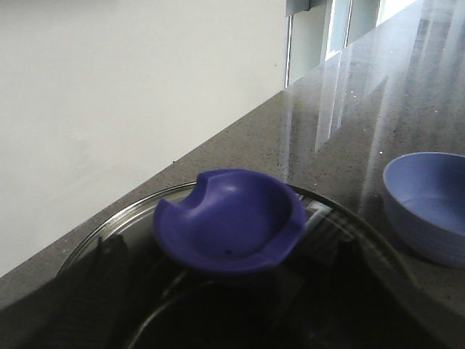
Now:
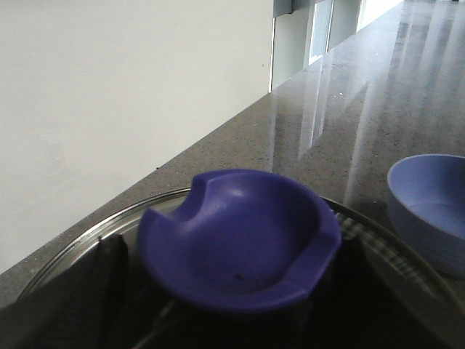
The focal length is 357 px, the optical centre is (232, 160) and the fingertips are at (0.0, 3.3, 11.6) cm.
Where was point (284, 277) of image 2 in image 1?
[259, 251]
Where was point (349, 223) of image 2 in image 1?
[335, 216]
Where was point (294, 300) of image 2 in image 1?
[264, 267]
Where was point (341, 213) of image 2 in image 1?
[329, 206]
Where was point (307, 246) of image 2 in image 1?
[280, 230]
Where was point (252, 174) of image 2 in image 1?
[244, 173]
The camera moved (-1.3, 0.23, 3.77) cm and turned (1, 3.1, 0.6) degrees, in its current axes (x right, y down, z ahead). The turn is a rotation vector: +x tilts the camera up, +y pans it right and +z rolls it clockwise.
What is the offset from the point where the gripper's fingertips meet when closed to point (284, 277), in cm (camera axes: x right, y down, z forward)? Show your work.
Same point in image 1: (259, 251)
Lens distortion: small
With the camera's turn undone = (259, 251) rotated by (-1, -3.1, -0.6) degrees = (241, 257)
Shift in x = 241 - 284 = -43 px
Pixels from centre = 241 - 232 = 9 px
Depth = (focal length * move right - pixels from centre * move ahead) / shift = (357 * (-1.3) - 9 * 3.77) / (-43) = (-464.1 - 33.93) / (-43) = -498.03 / (-43) = 11.6 cm
Right of the camera = (x - centre x) * depth / focal length = (284 - 232) * 11.6 / 357 = 1.7 cm
Down from the camera = (y - centre y) * depth / focal length = (277 - 160) * 11.6 / 357 = 3.8 cm
Offset = (right, down, depth) - fingertips = (1.7, 3.8, 11.6) - (0.0, 3.3, 11.6) = (1.7, 0.5, 0.0) cm
Would the fingertips close on that exact spot? yes
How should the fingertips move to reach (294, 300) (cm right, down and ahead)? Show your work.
Same point in image 1: (264, 267)
Lens distortion: small
With the camera's turn undone = (264, 267) rotated by (-1, -3.1, -0.6) degrees = (246, 273)
Shift in x = 246 - 294 = -48 px
Pixels from centre = 246 - 232 = 14 px
Depth = (focal length * move right - pixels from centre * move ahead) / shift = (357 * (-1.3) - 14 * 3.77) / (-48) = (-464.1 - 52.78) / (-48) = -516.88 / (-48) = 10.8 cm
Right of the camera = (x - centre x) * depth / focal length = (294 - 232) * 10.8 / 357 = 1.9 cm
Down from the camera = (y - centre y) * depth / focal length = (300 - 160) * 10.8 / 357 = 4.2 cm
Offset = (right, down, depth) - fingertips = (1.9, 4.2, 10.8) - (0.0, 3.3, 11.6) = (1.9, 0.9, -0.8) cm
Would the fingertips close on that exact spot? yes
